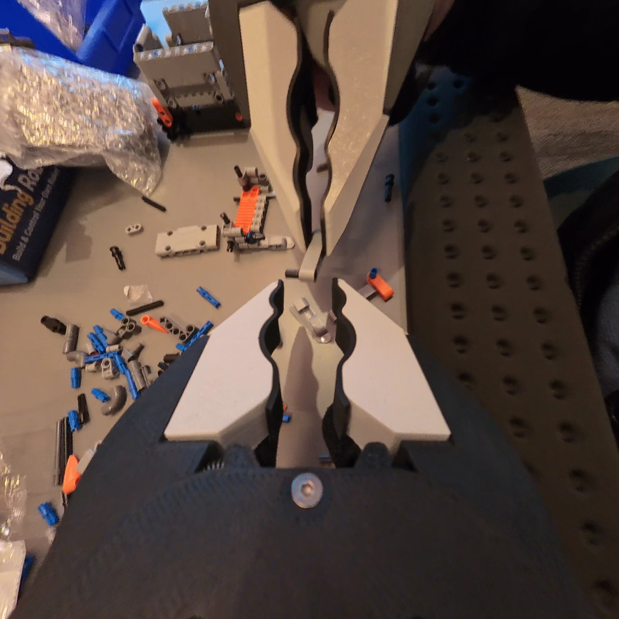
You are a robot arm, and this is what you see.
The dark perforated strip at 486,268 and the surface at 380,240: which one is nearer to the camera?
the dark perforated strip at 486,268
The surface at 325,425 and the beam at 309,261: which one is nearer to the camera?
the beam at 309,261
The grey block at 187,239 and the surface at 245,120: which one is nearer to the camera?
the surface at 245,120
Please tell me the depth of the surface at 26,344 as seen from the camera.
22.2 cm
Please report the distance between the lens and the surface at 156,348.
20.5 cm
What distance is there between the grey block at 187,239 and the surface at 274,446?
18.3 cm
